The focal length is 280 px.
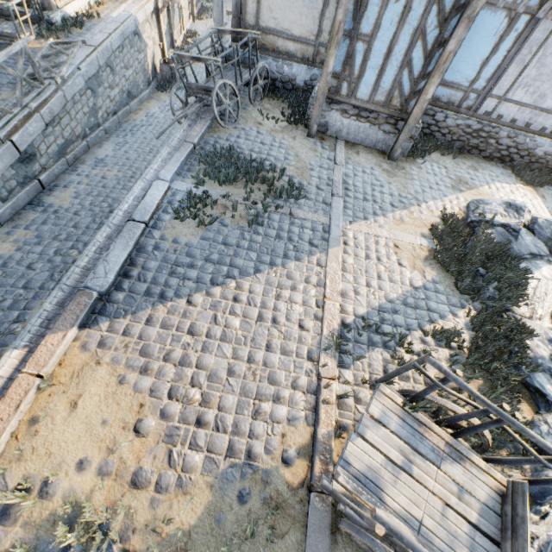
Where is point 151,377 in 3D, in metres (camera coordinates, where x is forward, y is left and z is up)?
(4.03, 1.82, -1.48)

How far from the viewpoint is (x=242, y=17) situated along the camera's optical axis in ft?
28.3

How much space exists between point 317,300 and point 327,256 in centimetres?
109

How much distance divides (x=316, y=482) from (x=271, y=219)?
4828mm

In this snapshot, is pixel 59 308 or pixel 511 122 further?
pixel 511 122

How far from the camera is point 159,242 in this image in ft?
17.8

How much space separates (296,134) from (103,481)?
29.8 feet

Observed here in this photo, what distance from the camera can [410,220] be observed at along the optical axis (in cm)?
700

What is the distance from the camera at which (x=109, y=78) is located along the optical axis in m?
10.8

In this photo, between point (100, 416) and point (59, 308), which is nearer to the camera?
point (100, 416)

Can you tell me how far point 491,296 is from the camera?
580cm

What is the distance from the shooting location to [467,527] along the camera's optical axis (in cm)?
294

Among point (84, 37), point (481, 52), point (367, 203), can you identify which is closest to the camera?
point (367, 203)

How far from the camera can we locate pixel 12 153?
654 cm

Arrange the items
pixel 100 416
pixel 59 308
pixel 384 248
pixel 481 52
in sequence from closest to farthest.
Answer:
pixel 100 416 < pixel 59 308 < pixel 384 248 < pixel 481 52

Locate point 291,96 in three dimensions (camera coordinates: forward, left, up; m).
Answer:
(9.95, -0.54, 6.48)

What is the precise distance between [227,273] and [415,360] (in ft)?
11.3

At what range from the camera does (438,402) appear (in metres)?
3.30

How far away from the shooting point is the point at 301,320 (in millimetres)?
4922

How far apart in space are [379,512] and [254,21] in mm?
11894

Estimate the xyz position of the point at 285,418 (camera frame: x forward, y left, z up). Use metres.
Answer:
(3.98, -0.14, -2.06)

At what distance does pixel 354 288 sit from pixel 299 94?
26.1ft

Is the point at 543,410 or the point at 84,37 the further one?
the point at 84,37
